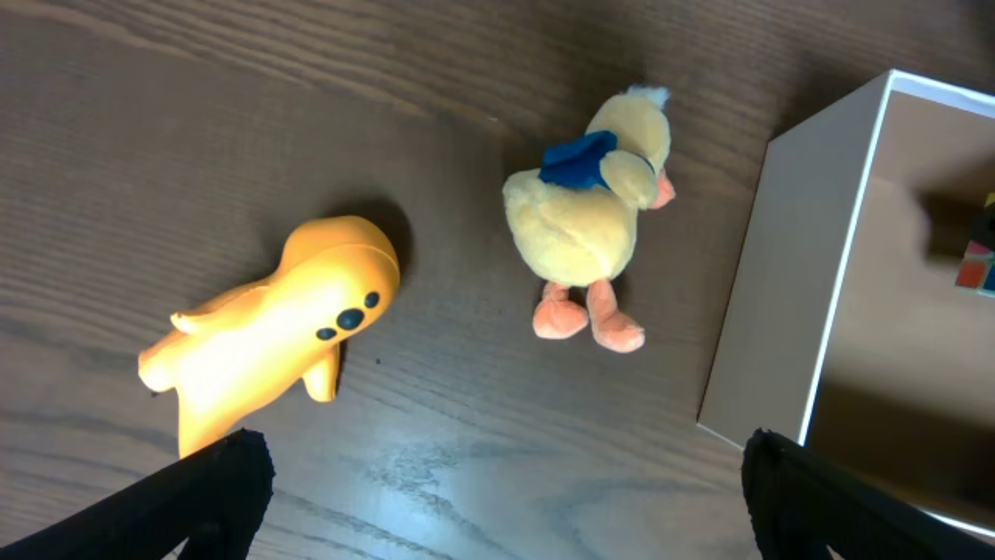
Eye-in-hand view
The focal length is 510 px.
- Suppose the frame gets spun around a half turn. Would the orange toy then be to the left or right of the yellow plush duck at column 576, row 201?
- right
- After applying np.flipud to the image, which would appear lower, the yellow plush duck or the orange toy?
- the yellow plush duck
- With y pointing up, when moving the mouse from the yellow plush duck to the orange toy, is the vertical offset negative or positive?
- negative
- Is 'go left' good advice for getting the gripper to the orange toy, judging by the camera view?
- yes
